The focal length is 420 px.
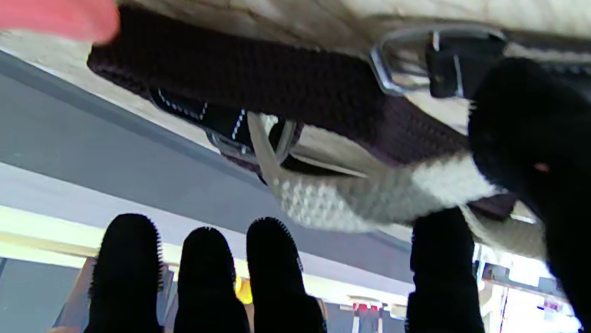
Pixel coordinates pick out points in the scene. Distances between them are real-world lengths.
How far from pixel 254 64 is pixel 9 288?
0.308m

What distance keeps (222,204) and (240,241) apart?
2.28 inches

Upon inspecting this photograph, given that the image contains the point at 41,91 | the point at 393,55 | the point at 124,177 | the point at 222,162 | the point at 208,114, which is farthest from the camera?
the point at 222,162

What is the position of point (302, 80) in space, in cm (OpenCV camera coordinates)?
(0.3, -3.3, 16.1)

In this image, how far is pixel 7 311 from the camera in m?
0.341

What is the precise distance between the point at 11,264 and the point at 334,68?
1.066ft

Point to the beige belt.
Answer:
(351, 198)

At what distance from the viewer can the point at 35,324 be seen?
14.08 inches

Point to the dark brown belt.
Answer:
(275, 74)

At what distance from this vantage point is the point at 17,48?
0.318 m

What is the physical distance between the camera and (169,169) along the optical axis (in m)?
0.468

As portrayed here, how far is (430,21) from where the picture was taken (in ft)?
0.419

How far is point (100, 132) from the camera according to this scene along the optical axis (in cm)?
40.4

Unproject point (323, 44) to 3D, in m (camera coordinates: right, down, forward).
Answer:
(0.011, -0.048, 0.163)

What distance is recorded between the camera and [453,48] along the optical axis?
5.18 inches

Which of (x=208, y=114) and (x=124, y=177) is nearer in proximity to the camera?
(x=208, y=114)

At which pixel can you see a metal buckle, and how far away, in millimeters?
(404,59), 154 millimeters

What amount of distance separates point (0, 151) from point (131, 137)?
0.118 meters

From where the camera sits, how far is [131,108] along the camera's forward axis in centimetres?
41.0

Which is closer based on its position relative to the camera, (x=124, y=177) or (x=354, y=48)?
(x=354, y=48)
